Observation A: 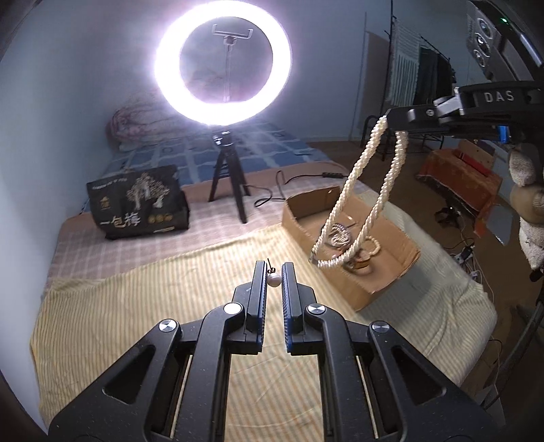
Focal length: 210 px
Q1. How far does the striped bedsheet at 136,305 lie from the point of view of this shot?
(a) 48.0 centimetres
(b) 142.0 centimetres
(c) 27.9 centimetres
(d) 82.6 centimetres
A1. (c)

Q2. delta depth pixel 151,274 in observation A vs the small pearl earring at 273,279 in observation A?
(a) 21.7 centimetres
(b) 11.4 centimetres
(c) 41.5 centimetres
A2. (a)

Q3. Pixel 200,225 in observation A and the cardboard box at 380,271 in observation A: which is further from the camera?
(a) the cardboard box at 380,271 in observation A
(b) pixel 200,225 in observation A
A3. (b)

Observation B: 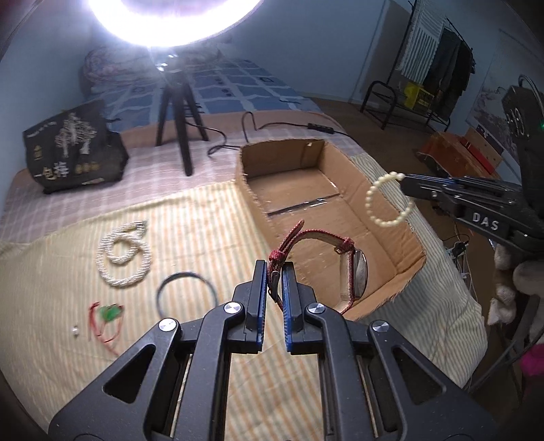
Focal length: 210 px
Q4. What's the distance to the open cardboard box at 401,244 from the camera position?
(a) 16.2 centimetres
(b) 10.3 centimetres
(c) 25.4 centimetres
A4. (c)

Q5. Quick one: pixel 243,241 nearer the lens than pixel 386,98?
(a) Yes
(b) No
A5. (a)

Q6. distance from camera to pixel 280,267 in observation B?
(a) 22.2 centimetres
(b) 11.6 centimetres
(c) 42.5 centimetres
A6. (b)

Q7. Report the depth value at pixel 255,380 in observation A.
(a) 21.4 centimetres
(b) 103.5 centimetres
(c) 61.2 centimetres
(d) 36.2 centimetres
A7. (a)

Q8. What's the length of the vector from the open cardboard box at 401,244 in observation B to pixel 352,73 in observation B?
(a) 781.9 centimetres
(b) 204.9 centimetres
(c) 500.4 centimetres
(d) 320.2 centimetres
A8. (b)

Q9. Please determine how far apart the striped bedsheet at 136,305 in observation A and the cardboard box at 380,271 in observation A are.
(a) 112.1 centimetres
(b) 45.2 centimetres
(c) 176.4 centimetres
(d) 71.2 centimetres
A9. (b)

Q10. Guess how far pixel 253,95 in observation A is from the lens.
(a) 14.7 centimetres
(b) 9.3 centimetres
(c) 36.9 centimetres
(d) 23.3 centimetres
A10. (c)

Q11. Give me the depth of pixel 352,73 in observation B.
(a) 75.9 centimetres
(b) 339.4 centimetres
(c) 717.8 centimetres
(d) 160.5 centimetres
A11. (d)

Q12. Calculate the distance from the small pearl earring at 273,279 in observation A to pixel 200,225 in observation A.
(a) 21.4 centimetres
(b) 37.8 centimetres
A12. (b)

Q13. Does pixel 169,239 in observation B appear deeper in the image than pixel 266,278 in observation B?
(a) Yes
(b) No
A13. (a)

